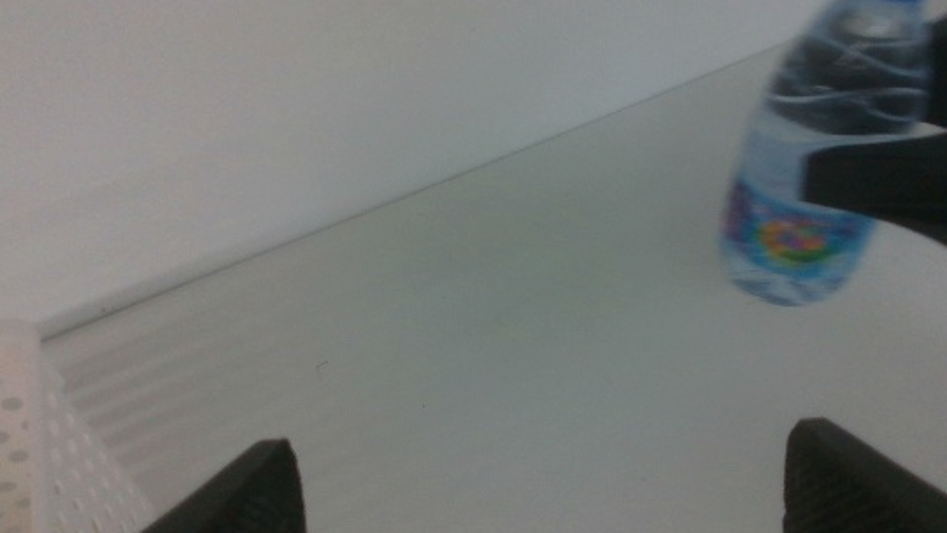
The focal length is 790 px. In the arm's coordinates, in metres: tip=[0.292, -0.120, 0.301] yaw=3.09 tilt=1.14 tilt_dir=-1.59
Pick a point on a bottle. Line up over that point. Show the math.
Bottle: pixel (783, 165)
Going straight down, the gripper lands: below the image
Error right in the image ≈ 0.097 m
Error up in the image ≈ 0.203 m
Image right, in the arm's axes = (cos(yaw), sin(yaw)) = (cos(3.09), sin(3.09)) = (-0.999, 0.052)
Image up, in the arm's axes = (-sin(yaw), cos(yaw)) = (-0.052, -0.999)
Move = error right × image right + error up × image up = 0.097 × (-0.999, 0.052) + 0.203 × (-0.052, -0.999) = (-0.107, -0.198) m
New position = tip + move = (0.292, -0.120) + (-0.107, -0.198) = (0.185, -0.318) m
Length of the move = √((-0.107)² + (-0.198)²) = 0.225 m
Lined up before the move (within 0.02 m)? 0.225 ≥ 0.02, so no
